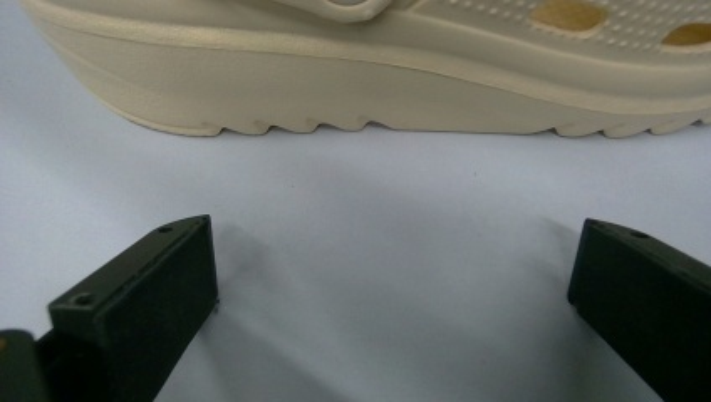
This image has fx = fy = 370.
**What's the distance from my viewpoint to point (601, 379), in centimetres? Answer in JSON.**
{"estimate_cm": 9.0}

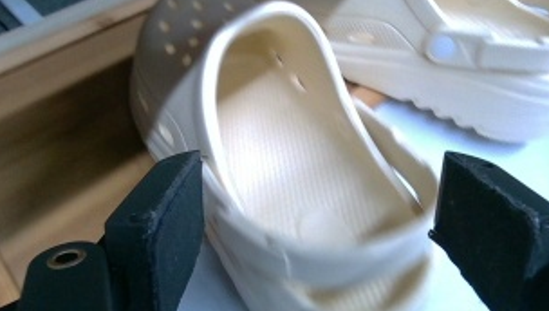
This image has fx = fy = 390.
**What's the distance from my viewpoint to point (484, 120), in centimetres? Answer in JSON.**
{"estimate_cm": 26.6}

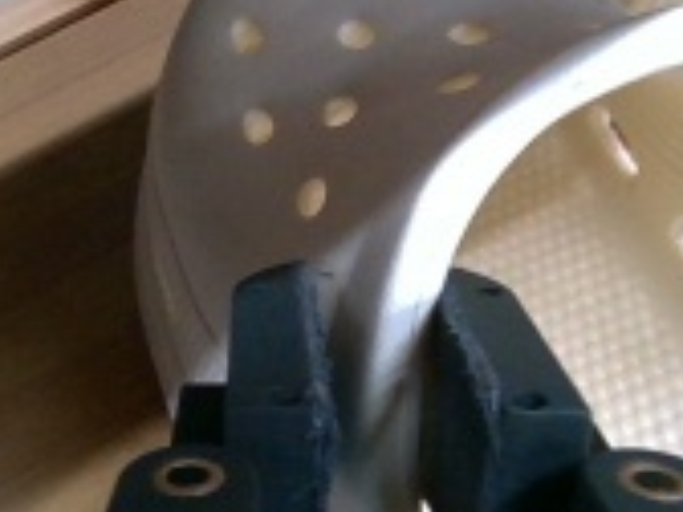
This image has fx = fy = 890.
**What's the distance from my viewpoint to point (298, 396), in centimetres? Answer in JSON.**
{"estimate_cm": 7.5}

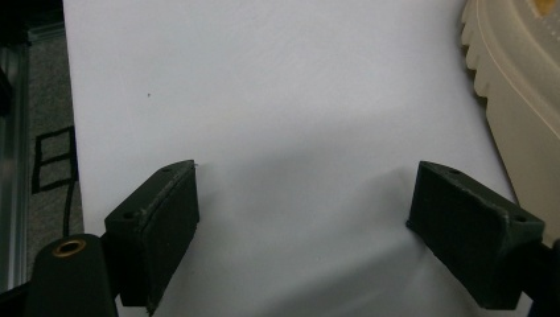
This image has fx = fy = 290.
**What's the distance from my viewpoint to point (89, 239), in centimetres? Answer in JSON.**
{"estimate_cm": 6.0}

